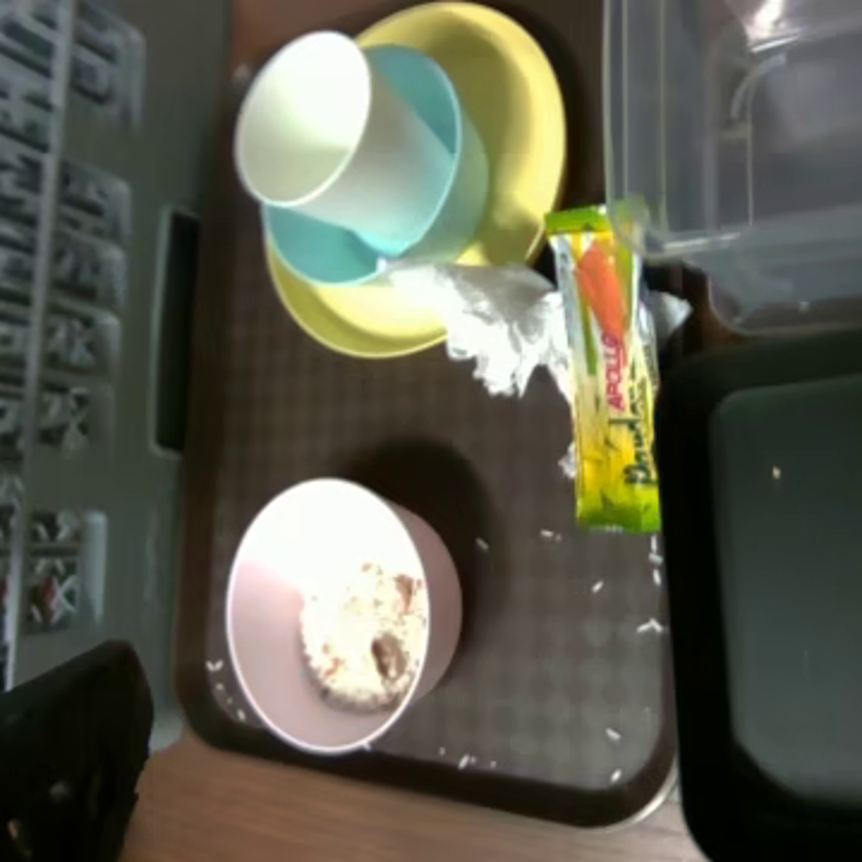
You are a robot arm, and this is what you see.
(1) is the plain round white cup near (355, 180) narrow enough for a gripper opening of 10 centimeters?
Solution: yes
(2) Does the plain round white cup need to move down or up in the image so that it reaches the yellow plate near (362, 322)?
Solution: down
